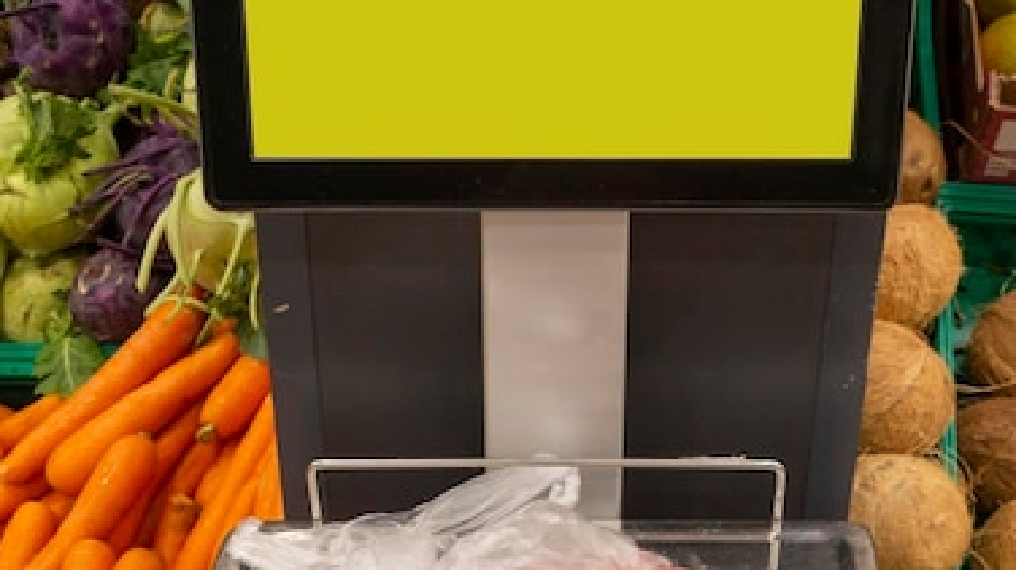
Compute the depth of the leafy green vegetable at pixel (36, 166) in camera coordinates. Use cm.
174.2cm

